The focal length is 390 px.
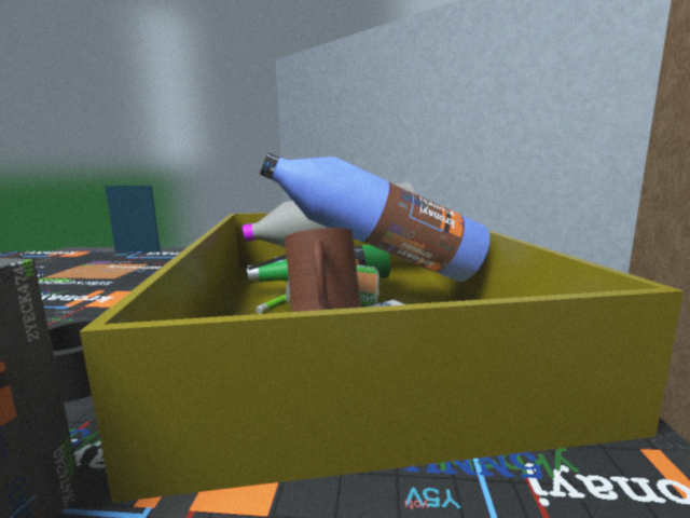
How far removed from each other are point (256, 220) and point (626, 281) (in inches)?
25.55

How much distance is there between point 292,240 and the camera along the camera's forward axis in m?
0.413

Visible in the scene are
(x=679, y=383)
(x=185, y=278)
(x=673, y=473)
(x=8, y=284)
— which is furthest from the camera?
(x=679, y=383)

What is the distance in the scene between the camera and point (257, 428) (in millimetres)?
255

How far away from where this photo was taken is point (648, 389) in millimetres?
293

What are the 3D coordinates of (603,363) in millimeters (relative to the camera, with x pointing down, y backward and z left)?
(76, -282, -188)

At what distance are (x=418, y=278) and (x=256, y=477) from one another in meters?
0.519

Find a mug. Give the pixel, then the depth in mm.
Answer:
[334,267], 402 mm

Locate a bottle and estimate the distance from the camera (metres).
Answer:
(382,214), 0.484 metres

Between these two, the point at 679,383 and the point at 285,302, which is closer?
the point at 285,302

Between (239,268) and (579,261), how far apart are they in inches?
25.11

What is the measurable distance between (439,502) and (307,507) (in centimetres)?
8.4

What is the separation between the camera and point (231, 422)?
25.1cm

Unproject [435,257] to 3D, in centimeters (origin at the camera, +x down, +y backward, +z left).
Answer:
(-0.2, -51.4, -11.9)

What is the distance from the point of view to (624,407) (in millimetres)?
294

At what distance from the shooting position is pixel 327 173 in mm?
470

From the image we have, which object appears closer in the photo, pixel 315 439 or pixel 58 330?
pixel 315 439

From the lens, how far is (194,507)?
248mm

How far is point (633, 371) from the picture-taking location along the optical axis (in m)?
0.288
